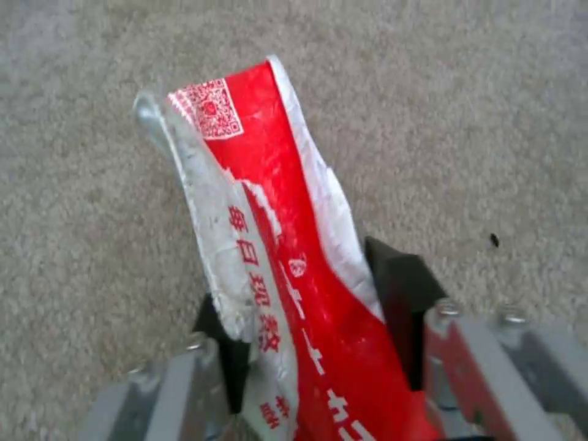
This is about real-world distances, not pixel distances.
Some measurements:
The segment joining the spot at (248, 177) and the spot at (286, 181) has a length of 1.5 centimeters.
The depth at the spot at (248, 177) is 12.2 centimeters.
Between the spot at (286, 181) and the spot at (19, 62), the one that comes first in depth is the spot at (286, 181).
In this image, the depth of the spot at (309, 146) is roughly 12.6 centimeters.
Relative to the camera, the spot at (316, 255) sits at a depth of 11.3 centimeters.
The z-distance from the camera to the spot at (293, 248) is 11.4 centimeters.
